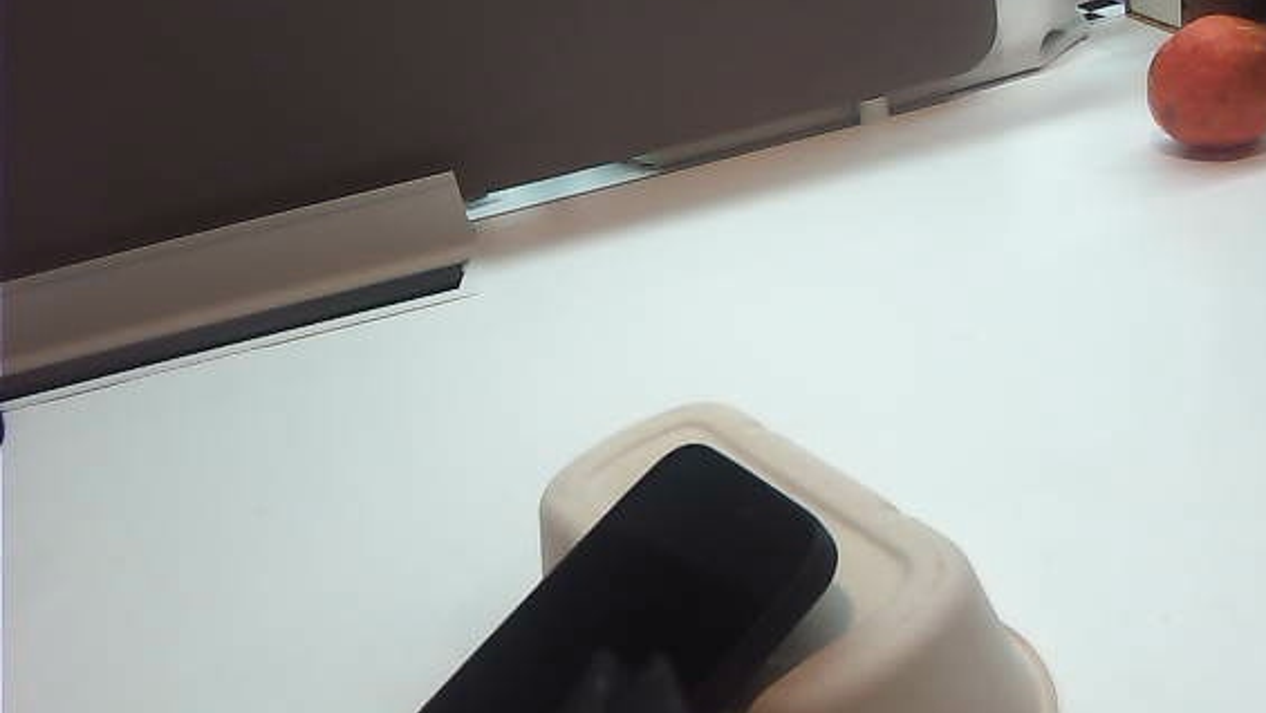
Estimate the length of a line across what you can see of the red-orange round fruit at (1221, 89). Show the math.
True span: about 7.7 cm
Edge pixels: (1221, 16), (1221, 146)
Span in pixels = 146 - 16 = 130 px
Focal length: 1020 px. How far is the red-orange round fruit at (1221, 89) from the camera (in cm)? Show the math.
Distance from the camera = focal length * true span / span in pixels = 1020 * 7.7 / 130 = 60.4 cm
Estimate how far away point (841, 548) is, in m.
0.30
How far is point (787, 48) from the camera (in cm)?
79.0
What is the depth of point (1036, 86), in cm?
83.4
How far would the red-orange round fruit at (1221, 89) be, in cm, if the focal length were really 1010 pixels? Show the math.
Distance from the camera = focal length * true span / span in pixels = 1010 * 7.7 / 130 = 59.8 cm
